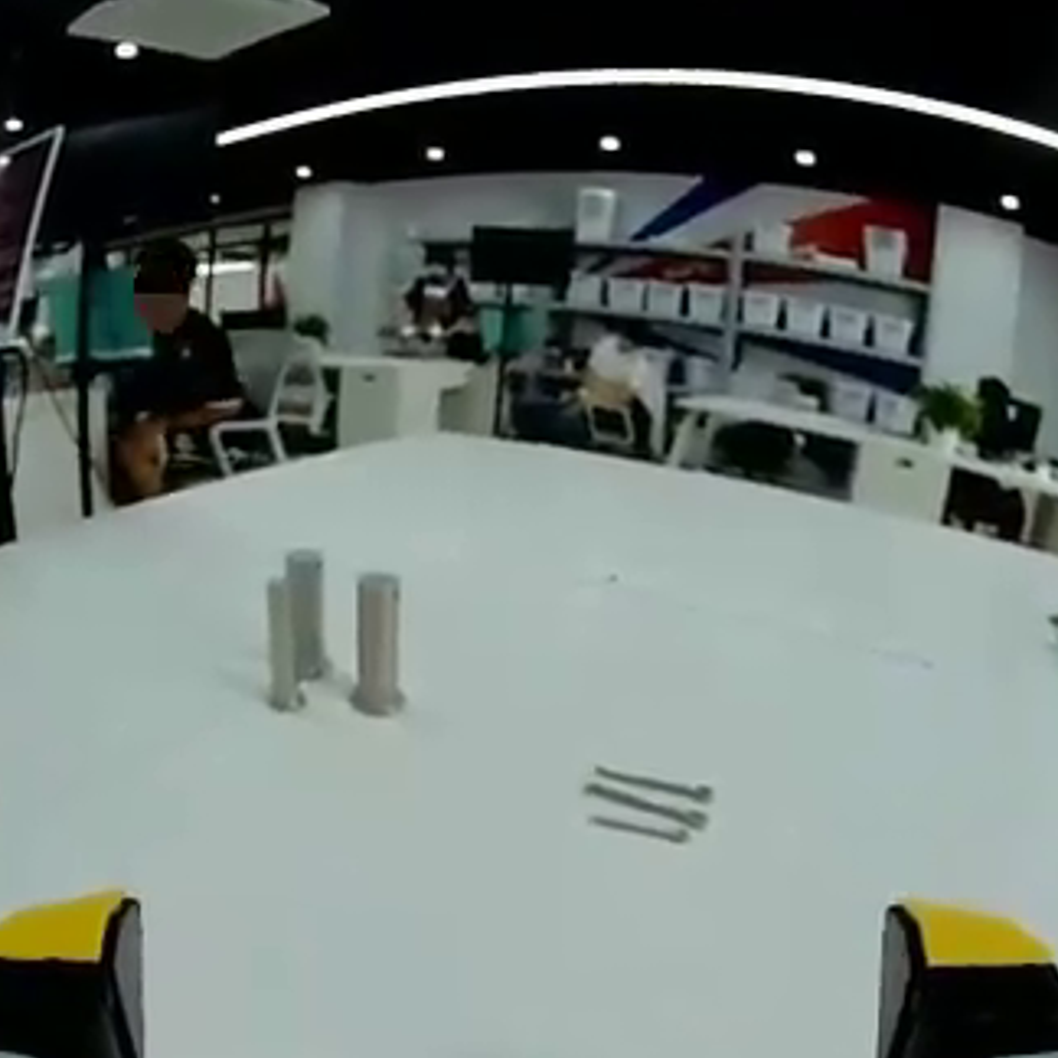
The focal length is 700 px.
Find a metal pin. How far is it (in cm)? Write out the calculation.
Position in the image: (380, 697)
Edges: (378, 573), (378, 713)
Size in pixels = 713 - 573 = 140 px
Actual size ≈ 6.7 cm
Distance from the camera = focal length · actual size / size in pixels = 700 · 6.7 / 140 = 33.5 cm
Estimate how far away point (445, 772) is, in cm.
28.5
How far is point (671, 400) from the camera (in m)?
4.70
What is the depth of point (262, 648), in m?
0.38
